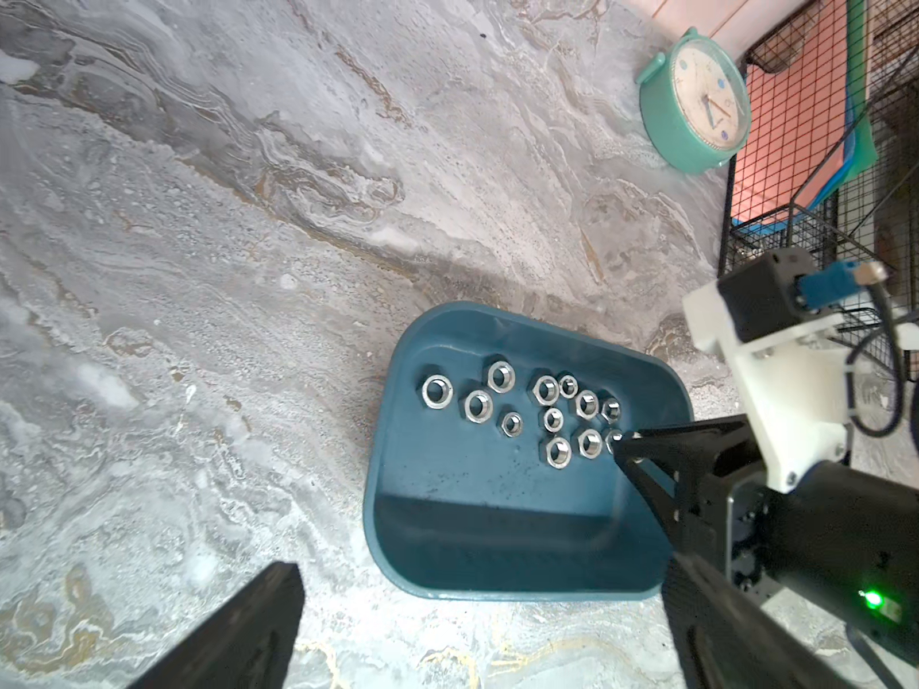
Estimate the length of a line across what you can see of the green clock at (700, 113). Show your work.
Actual size: about 12.3 cm
Edges: (656, 55), (732, 155)
Apparent size = sqrt((732 - 656)^2 + (155 - 55)^2) = 126 px
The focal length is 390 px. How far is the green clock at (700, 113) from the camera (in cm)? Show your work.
Distance = focal length * actual size / apparent size = 390 * 12.3 / 126 = 38.1 cm
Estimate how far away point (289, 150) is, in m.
0.271
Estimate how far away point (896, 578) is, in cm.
13.1
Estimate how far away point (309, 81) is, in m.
0.282
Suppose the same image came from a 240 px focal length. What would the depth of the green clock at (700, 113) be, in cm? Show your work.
Distance = focal length * actual size / apparent size = 240 * 12.3 / 126 = 23.4 cm
